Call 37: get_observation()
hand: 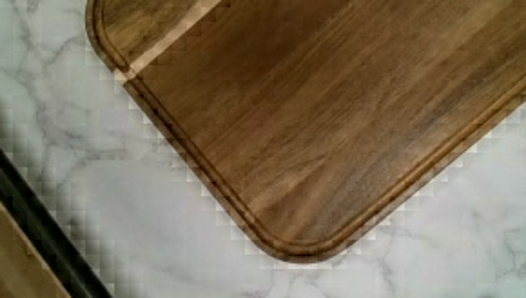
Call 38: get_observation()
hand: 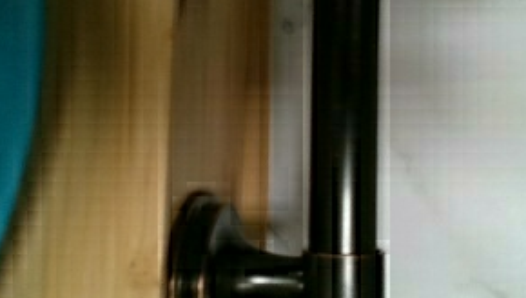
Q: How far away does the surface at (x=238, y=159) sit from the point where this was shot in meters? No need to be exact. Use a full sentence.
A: The range from the camera to the surface at (x=238, y=159) is 0.22 metres.
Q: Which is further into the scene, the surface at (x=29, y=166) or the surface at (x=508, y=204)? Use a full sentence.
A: Ranking the surface at (x=29, y=166) and the surface at (x=508, y=204) by depth, the farther comes out as the surface at (x=508, y=204).
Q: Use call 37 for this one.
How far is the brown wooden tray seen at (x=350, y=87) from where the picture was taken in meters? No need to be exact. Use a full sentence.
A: Looking through the camera, the brown wooden tray seen at (x=350, y=87) is about 0.45 metres away.
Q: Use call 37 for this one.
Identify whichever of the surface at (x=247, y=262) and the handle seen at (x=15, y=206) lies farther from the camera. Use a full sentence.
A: Between the surface at (x=247, y=262) and the handle seen at (x=15, y=206), the greater distance from the camera belongs to the surface at (x=247, y=262).
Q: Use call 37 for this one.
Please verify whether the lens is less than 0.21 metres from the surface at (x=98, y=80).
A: no
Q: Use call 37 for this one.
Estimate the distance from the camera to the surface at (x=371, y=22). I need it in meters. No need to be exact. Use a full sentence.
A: Relative to the camera, the surface at (x=371, y=22) sits at a depth of 0.45 metres.
